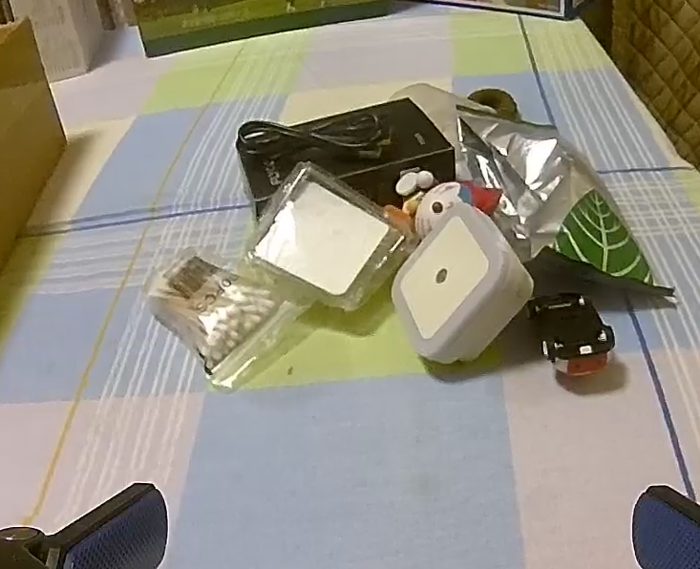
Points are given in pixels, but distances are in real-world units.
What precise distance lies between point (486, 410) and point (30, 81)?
0.46 meters

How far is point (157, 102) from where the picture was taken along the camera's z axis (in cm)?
66.4

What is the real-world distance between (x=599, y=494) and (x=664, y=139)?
1.070 ft

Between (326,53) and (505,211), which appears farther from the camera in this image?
(326,53)

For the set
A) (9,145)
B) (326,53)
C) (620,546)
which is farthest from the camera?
(326,53)

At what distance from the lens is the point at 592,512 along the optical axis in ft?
0.90

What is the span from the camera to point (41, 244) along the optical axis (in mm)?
501

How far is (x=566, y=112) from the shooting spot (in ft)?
1.79

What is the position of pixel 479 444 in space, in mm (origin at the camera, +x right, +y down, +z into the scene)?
(58, 72, 312)

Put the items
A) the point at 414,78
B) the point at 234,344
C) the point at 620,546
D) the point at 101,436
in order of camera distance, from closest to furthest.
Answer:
the point at 620,546, the point at 101,436, the point at 234,344, the point at 414,78

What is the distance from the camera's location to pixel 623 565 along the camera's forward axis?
0.25 m

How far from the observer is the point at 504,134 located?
44.3 cm

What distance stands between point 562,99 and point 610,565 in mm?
415

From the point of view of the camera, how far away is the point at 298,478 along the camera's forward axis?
1.019ft

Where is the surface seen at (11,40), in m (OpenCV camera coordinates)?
(-0.277, -0.200, 0.511)

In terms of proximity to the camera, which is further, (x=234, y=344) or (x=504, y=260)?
(x=234, y=344)

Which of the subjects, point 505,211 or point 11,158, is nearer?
point 505,211

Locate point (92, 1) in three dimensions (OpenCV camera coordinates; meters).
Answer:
(-0.327, -0.356, 0.806)

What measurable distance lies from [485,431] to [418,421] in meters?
0.03

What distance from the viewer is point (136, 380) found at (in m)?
0.38

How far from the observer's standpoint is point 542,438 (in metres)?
0.31

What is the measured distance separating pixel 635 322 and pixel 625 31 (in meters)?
0.56

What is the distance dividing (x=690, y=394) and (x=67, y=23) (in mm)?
723
